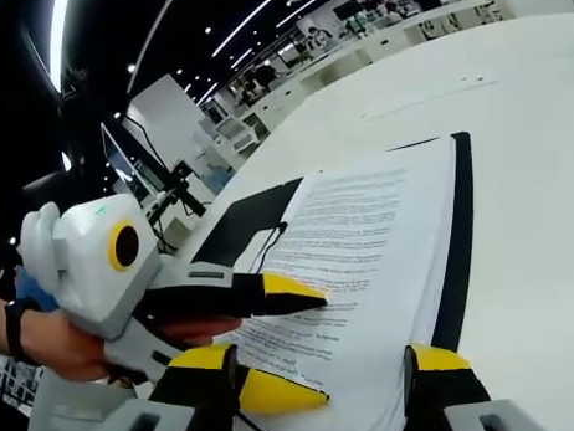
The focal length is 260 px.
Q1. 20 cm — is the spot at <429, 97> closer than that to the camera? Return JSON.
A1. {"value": false}

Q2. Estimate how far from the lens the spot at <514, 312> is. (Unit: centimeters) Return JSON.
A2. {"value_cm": 9.5}

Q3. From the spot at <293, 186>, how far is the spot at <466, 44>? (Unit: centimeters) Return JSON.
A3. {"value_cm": 59.9}

